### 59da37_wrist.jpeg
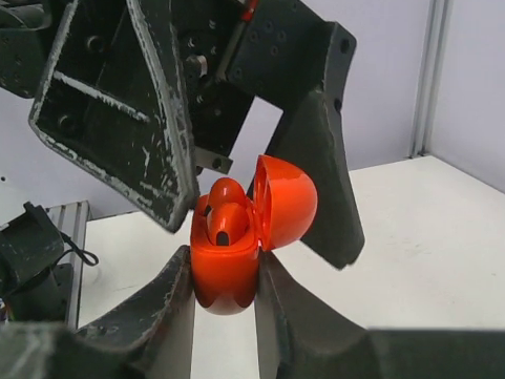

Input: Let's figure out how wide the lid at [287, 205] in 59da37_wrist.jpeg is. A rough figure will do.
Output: About 19 millimetres
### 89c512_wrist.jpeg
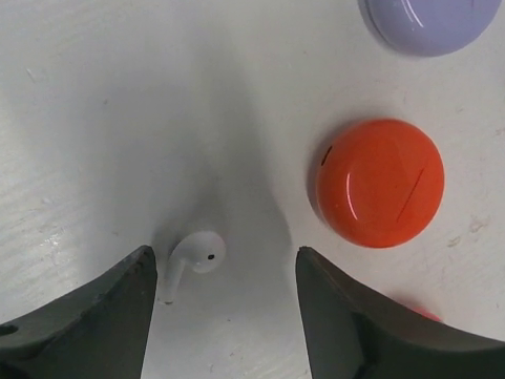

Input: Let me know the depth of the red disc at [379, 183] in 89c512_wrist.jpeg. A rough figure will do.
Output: About 145 millimetres
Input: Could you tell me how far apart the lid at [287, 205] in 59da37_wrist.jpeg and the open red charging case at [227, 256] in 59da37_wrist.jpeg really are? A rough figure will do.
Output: About 22 millimetres
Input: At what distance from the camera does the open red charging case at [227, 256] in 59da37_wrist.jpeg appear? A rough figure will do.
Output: About 112 millimetres
